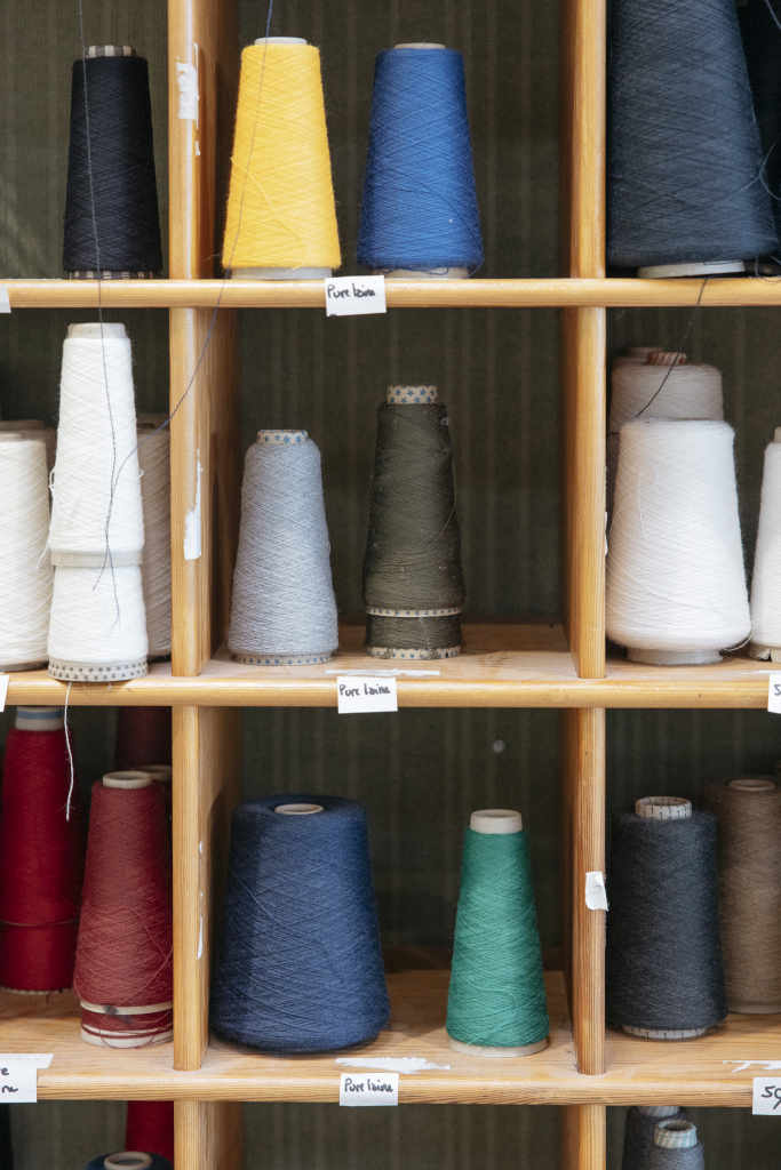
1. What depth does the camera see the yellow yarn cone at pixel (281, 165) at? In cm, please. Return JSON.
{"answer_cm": 134.8}
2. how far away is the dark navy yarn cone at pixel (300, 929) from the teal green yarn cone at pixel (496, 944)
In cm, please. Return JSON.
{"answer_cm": 14.5}
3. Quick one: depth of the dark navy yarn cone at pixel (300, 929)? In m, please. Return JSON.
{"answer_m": 1.399}
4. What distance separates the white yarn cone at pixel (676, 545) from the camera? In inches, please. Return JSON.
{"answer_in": 54.2}
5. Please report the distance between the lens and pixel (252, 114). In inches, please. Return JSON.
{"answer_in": 53.3}
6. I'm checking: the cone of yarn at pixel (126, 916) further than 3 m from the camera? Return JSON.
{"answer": false}
